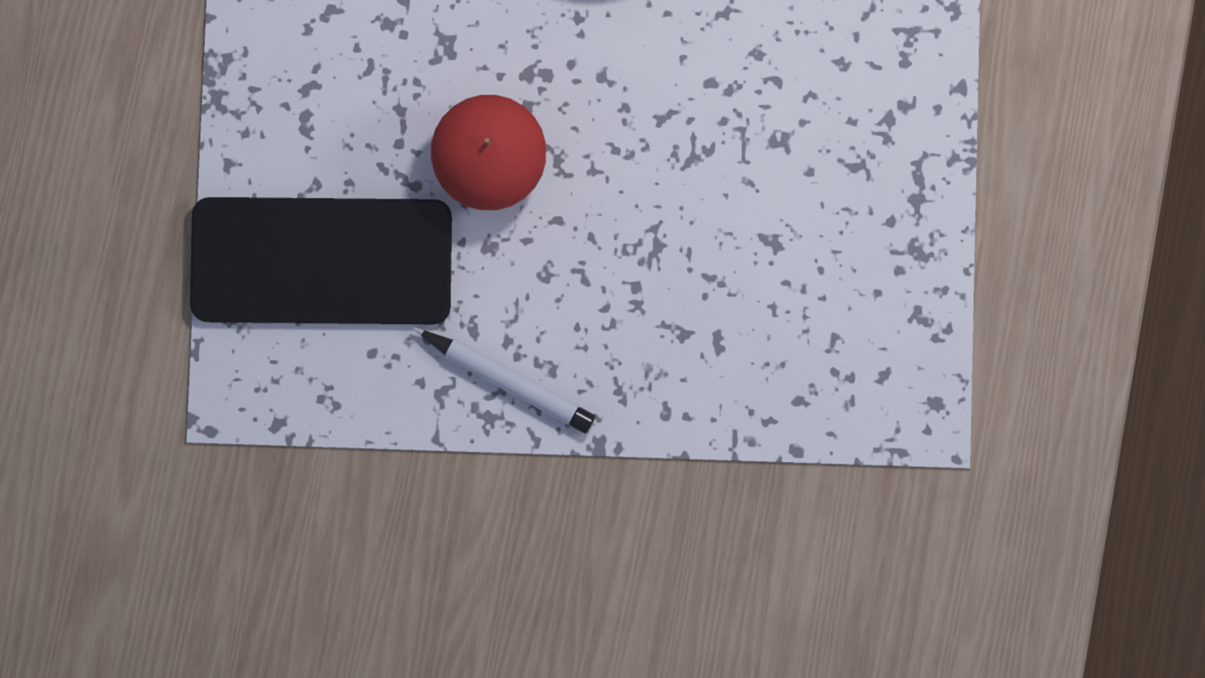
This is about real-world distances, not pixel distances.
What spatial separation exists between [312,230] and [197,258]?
0.067 meters

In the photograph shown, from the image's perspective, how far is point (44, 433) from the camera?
2.254 m

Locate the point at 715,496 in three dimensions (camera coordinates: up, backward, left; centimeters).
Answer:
(-8.8, -225.2, -6.4)

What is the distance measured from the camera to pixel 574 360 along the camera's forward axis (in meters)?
2.258

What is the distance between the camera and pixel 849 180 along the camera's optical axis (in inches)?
89.46

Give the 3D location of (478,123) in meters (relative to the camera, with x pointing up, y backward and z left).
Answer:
(0.119, -2.216, 0.069)

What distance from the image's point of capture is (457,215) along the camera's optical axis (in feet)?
7.442

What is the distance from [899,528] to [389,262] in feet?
1.063

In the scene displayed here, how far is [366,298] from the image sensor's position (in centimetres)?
225.4

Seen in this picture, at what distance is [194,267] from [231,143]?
75 millimetres

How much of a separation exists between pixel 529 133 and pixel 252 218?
0.550ft

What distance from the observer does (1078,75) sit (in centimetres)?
228.3

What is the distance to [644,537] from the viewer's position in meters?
2.249

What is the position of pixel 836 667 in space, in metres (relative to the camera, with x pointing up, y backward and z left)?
(-0.184, -2.240, -0.131)

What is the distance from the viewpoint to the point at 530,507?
225.0 cm

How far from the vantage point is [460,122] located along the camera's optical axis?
7.281 ft

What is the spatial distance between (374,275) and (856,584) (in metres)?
0.322

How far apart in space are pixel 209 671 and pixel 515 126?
0.350 metres
